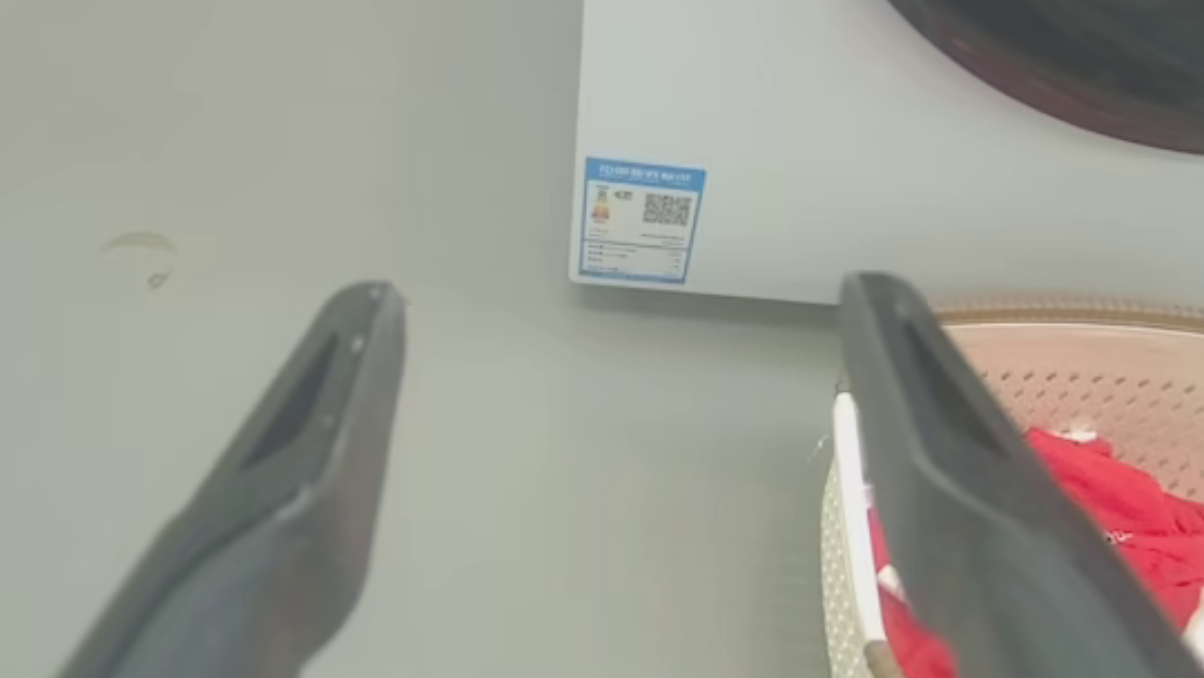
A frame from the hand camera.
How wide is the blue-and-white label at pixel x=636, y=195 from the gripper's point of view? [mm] 67 mm.
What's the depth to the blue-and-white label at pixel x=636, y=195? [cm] 62.0 cm.
